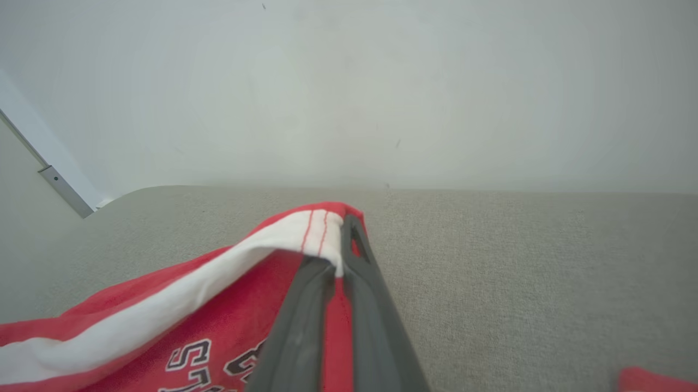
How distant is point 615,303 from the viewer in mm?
175

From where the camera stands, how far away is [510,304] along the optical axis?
0.608ft

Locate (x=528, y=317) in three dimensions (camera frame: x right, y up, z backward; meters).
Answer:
(0.124, -0.083, -0.177)

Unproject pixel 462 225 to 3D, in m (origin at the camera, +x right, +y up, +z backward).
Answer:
(0.111, -0.029, -0.255)

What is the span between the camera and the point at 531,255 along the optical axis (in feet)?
0.71

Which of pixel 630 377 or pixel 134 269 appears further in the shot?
pixel 134 269

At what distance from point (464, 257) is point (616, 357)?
107 mm

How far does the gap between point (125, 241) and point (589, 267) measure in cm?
44.9

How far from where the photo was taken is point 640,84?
283 millimetres

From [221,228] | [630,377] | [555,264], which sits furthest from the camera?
[221,228]

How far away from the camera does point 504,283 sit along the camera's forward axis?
0.20 meters

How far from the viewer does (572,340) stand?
0.16m

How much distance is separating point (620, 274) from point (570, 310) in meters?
0.06

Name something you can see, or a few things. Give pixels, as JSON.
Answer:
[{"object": "garment", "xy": [180, 305]}, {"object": "pale wall", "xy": [349, 81]}]

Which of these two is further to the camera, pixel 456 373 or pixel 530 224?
pixel 530 224

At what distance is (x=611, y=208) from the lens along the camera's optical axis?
25.4cm

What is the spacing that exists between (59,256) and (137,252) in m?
0.11

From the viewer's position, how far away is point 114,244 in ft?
0.97
